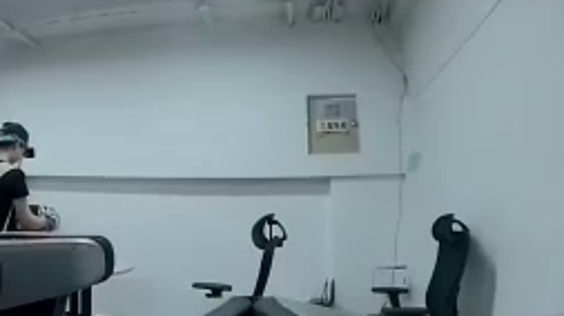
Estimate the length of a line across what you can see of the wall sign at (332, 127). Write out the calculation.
Actual size ≈ 53.9 cm
Opposite edges: (331, 97), (334, 152)
Apparent size = √((334 - 331)² + (152 - 97)²) = 55 px
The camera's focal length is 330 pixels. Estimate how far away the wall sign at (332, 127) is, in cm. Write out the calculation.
Distance from the camera = focal length × actual size / apparent size = 330 × 53.9 / 55 = 323.4 cm
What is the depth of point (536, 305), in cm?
119.9
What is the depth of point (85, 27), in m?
3.516
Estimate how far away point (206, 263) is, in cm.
300.9
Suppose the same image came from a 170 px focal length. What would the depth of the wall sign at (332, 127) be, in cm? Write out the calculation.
Distance from the camera = focal length × actual size / apparent size = 170 × 53.9 / 55 = 166.6 cm
